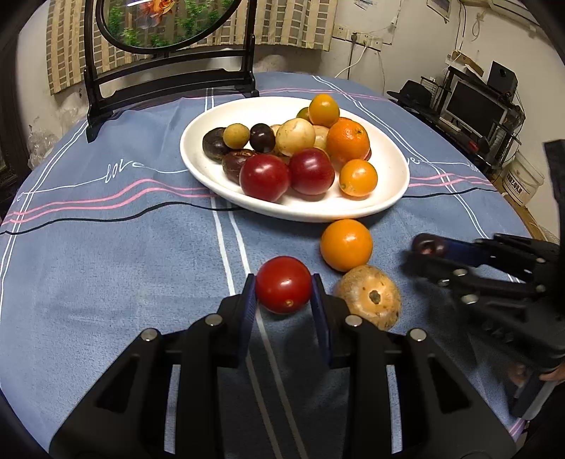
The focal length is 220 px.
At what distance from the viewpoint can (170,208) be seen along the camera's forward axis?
0.16m

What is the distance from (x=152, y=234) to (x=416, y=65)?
1681mm

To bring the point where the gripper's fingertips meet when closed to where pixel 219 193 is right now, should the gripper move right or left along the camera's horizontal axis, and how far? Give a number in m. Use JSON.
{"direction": "left", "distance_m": 0.044}

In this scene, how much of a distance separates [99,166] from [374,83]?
1.42 metres

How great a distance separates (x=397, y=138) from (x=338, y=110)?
0.16 m

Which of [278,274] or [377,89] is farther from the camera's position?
[377,89]

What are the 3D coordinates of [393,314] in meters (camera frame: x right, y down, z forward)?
(0.067, 0.054, 0.109)

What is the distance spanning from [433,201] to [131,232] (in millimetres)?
325

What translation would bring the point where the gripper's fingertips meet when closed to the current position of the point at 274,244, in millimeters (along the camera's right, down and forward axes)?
(-5, -19, 30)

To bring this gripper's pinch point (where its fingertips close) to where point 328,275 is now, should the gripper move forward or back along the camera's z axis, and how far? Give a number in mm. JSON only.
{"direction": "forward", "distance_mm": 19}

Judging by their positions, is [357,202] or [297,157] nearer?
[297,157]

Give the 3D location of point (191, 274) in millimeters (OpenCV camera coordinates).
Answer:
(-62, 34, 138)

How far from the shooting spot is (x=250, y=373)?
10.2cm

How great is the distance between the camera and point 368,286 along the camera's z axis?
118 millimetres

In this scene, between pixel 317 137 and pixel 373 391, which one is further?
pixel 317 137

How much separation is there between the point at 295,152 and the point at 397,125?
312mm

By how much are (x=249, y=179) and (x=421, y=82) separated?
63.04 inches

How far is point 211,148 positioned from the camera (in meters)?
0.20

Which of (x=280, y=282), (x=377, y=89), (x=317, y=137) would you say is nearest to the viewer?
(x=280, y=282)

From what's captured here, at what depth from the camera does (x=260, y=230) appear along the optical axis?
16.9 centimetres

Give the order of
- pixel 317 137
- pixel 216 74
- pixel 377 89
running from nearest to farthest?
pixel 317 137 → pixel 216 74 → pixel 377 89

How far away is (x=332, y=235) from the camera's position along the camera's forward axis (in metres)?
0.14

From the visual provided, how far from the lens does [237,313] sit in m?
0.08

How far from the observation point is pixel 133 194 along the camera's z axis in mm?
172

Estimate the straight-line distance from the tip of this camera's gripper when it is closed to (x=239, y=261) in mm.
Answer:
34

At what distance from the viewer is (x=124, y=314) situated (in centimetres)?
10.9

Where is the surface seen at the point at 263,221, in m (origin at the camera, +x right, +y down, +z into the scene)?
(-0.015, -0.002, 0.177)
